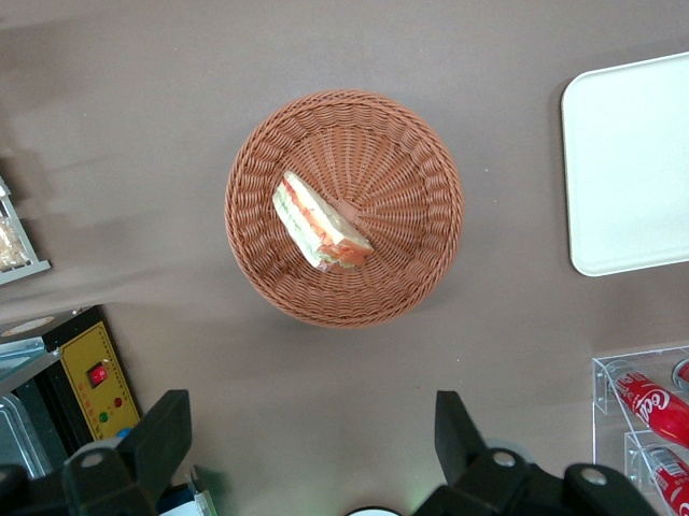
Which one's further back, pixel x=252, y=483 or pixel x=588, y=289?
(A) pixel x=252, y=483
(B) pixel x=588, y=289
A
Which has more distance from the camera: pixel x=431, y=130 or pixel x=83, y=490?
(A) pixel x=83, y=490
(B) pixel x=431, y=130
B
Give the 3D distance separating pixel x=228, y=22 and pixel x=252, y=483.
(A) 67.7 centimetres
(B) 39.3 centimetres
A
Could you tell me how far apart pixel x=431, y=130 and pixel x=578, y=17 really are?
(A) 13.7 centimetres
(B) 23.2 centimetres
B
